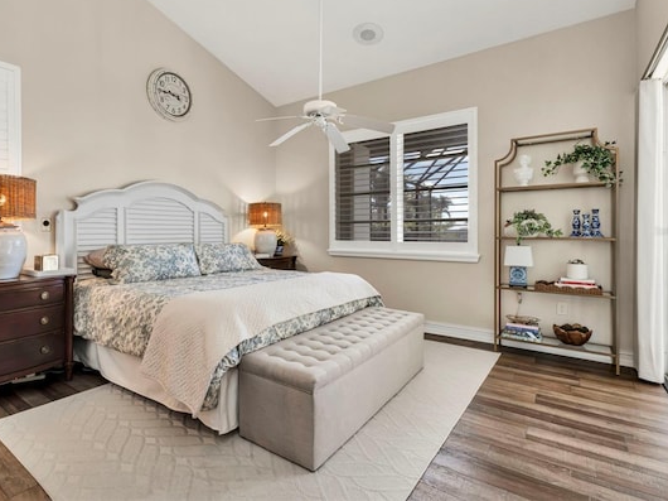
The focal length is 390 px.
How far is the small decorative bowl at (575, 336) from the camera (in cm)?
341.4
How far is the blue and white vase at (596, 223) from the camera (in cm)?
340.3
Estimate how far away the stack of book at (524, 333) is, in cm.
363.7
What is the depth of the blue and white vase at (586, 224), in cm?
344.3
